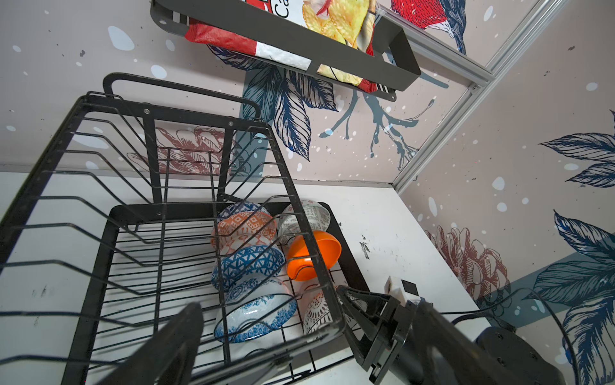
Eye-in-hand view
[INFO] direct distance the surface at column 398, row 238–the surface at column 484, row 52: 534 millimeters
[INFO] front-most of the surface at column 522, row 358, the surface at column 228, row 207: The surface at column 522, row 358
[INFO] camera proximity the surface at column 379, row 307 vs the surface at column 484, row 52: The surface at column 379, row 307
[INFO] the surface at column 398, row 238 camera depth: 652 millimeters
[INFO] camera range to the surface at column 325, row 78: 343 millimeters
[INFO] 3D dist the surface at column 379, row 307 to the surface at column 522, row 358: 141 millimeters
[INFO] sensor-to-surface at column 164, row 317 distance: 302 millimeters
